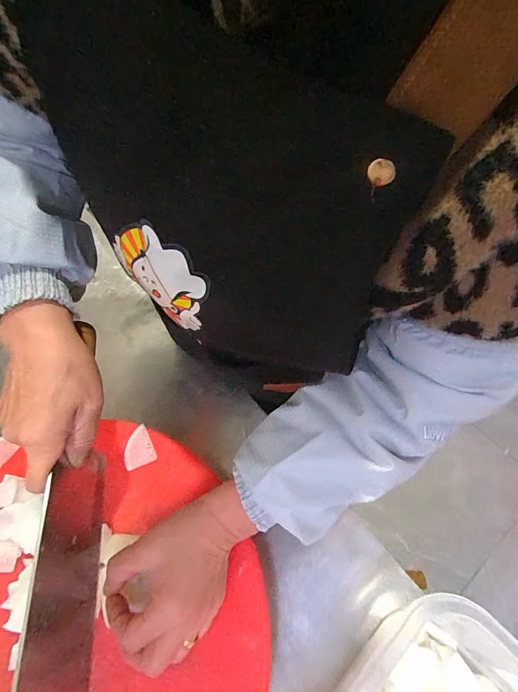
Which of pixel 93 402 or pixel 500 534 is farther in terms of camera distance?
pixel 500 534

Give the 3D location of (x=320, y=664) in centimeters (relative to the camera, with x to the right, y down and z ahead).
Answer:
(5.8, 29.9, 33.0)

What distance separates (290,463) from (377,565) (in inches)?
7.70

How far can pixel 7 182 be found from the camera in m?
0.277

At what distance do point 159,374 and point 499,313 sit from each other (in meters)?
0.403

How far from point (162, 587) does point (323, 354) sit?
9.47 inches

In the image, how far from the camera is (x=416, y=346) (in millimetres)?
249

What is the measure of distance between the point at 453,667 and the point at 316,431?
0.253 meters

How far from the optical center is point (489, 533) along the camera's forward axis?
104.9 centimetres

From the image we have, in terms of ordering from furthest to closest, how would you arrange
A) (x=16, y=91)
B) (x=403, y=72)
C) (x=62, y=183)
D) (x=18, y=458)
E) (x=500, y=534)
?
(x=500, y=534) → (x=18, y=458) → (x=62, y=183) → (x=16, y=91) → (x=403, y=72)

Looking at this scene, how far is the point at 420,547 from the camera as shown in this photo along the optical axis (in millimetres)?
1042

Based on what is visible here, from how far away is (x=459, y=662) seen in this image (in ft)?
1.030

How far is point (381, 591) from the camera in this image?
35.6 centimetres

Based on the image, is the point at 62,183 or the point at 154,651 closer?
the point at 154,651

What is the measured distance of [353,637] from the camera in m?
0.340

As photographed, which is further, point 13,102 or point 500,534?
point 500,534

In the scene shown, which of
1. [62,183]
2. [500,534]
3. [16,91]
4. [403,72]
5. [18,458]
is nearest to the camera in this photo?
[403,72]

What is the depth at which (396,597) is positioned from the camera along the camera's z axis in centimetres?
35.3

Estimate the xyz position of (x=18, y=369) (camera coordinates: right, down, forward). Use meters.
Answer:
(-0.179, 0.017, 0.262)

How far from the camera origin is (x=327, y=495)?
27.0 centimetres

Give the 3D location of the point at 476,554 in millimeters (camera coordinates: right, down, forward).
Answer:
(632, 603, 1021)

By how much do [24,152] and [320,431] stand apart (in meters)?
0.331

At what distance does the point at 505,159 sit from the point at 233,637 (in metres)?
0.388
